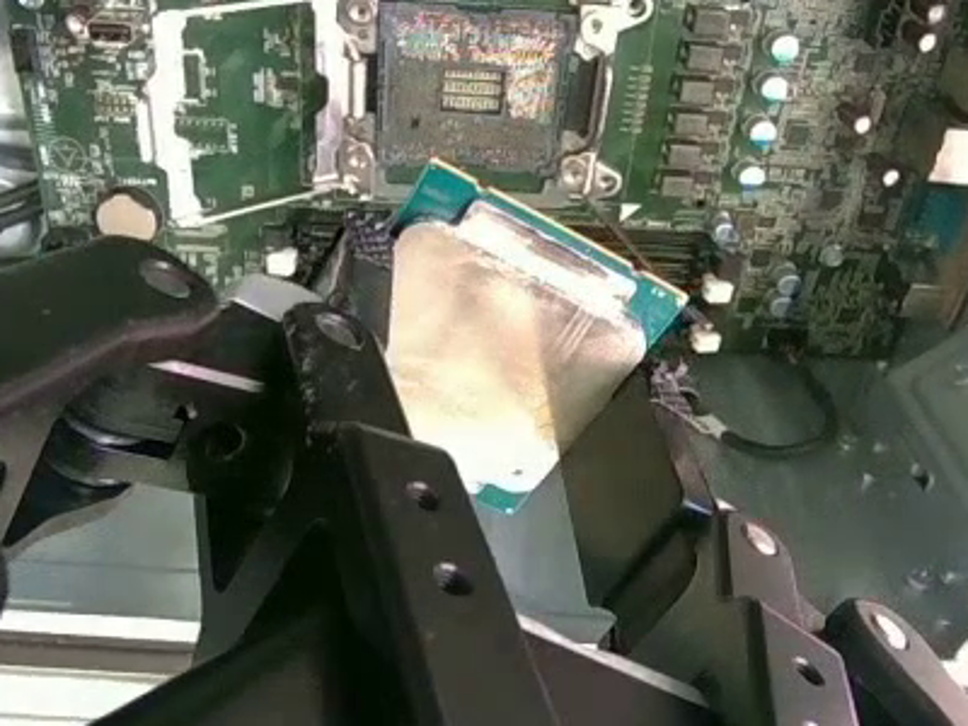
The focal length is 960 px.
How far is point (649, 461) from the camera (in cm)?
13.5
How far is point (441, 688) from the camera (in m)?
0.067
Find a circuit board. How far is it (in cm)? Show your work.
Position in the image: (683, 37)
Opposite edges: (25, 89), (947, 89)
Size in pixels = 947 − 25 = 922 px
Actual size ≈ 28.8 cm
Distance from the camera = focal length × actual size ÷ size in pixels = 960 × 28.8 ÷ 922 = 30.0 cm
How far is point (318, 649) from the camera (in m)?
0.075
